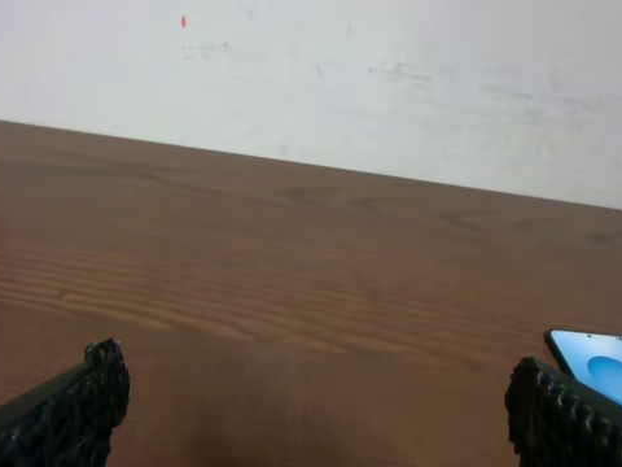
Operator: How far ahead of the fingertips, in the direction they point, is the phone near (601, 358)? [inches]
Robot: roughly 7.4 in
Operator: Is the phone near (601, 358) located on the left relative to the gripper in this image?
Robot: no
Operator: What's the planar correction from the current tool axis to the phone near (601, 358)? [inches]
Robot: 9.1 in to the right and 6.6 in down
